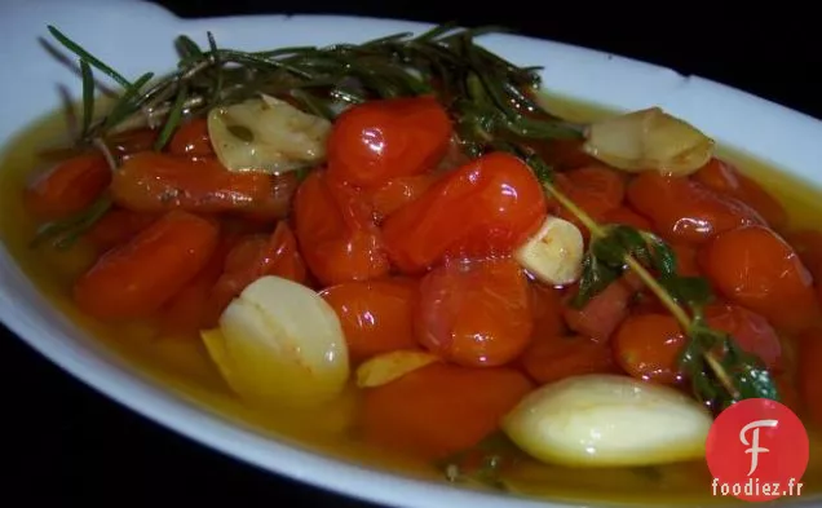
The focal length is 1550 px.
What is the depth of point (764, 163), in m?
0.321
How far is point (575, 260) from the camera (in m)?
0.257
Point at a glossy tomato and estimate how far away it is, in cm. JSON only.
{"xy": [467, 215], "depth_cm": 24.6}
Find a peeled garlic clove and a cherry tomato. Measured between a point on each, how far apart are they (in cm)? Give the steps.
Peeled garlic clove: pixel (608, 424), depth ~ 23.1 cm
Cherry tomato: pixel (198, 186), depth ~ 26.8 cm
Gap across the image ~ 7.6 cm
Depth gap = 26.8 - 23.1 = 3.7 cm
Total distance = sqrt(gap across the image**2 + depth gap**2) = sqrt(7.6**2 + 3.7**2) = 8.5 cm
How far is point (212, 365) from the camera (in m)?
0.246
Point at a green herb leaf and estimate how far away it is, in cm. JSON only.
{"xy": [88, 57], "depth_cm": 27.4}
